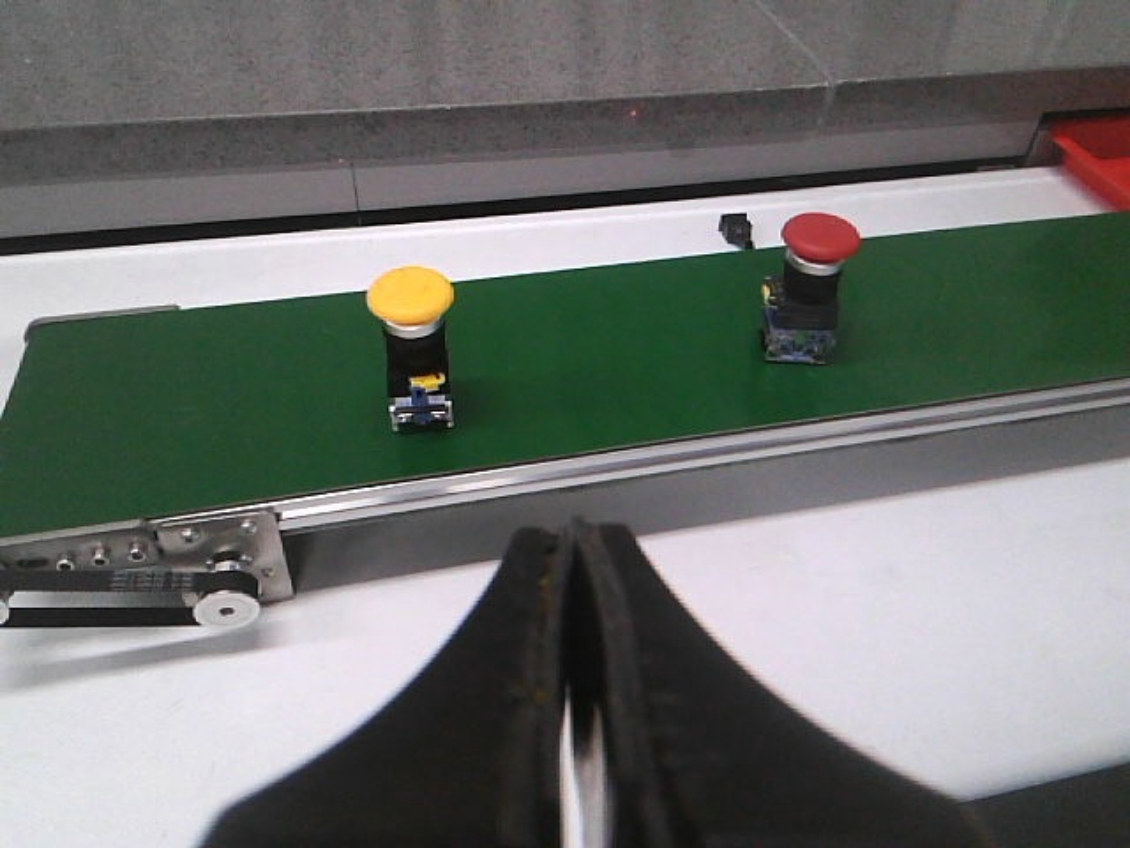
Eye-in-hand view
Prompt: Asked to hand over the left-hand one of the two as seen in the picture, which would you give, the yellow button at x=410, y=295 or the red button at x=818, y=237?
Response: The yellow button.

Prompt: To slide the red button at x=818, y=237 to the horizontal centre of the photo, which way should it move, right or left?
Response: Left.

